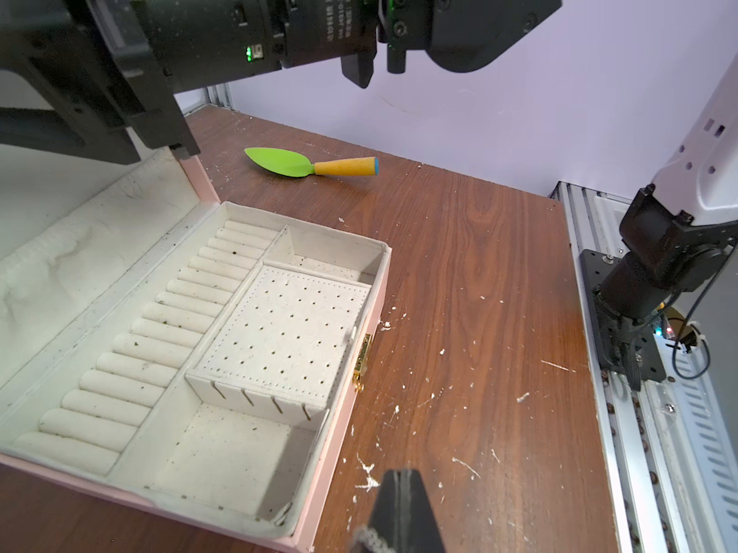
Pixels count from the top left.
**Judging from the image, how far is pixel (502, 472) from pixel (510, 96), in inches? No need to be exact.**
22

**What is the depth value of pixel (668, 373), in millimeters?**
313

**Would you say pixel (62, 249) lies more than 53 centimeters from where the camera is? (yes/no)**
No.

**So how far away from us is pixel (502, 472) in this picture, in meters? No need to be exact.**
0.25

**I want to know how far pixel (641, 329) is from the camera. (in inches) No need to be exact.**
13

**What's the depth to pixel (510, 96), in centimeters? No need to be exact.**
53

